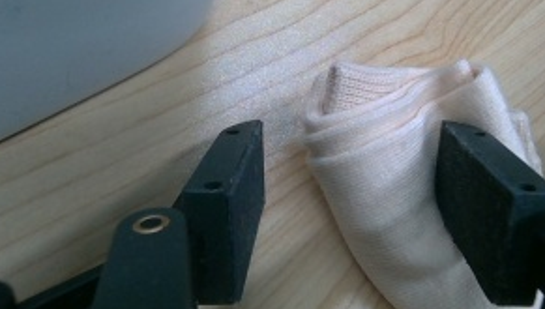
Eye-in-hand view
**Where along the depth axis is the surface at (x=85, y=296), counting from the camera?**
About 67 mm.

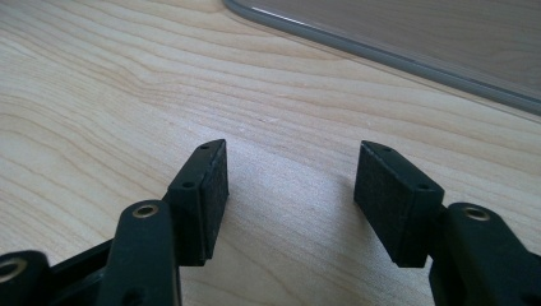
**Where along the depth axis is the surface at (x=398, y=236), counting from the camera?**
About 69 mm.

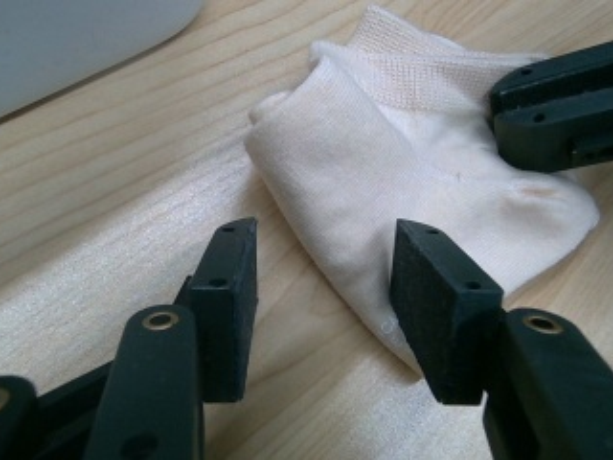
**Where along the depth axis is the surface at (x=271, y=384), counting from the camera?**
About 104 mm.

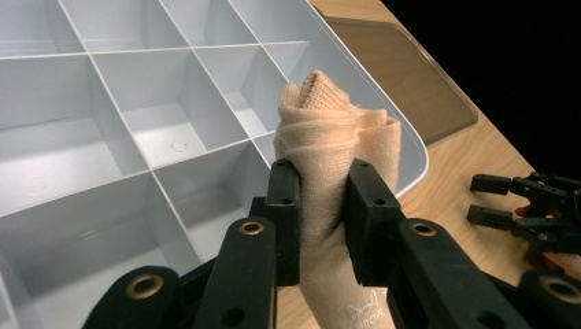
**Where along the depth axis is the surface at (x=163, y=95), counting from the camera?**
About 223 mm.

